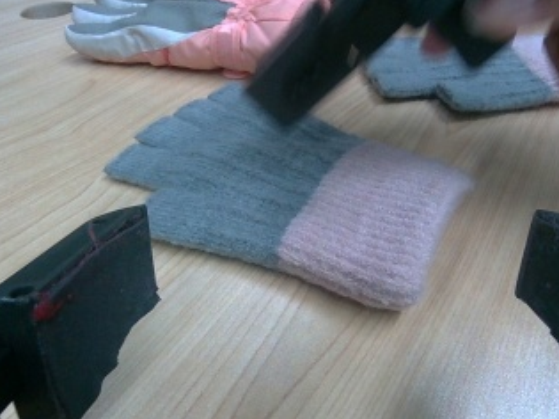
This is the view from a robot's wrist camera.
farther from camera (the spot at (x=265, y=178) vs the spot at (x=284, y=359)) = The spot at (x=265, y=178).
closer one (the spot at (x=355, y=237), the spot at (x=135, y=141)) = The spot at (x=355, y=237).
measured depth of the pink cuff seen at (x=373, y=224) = 14.1 centimetres.
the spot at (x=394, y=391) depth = 11.7 centimetres.
